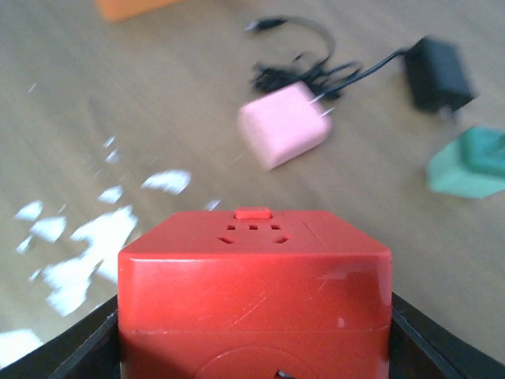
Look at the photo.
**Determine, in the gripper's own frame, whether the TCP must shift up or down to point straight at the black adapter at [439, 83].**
up

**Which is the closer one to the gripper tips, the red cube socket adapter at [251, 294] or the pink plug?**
the red cube socket adapter

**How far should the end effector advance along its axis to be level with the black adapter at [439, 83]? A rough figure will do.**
0.15 metres

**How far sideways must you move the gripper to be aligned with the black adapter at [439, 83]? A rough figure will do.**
0.13 metres right

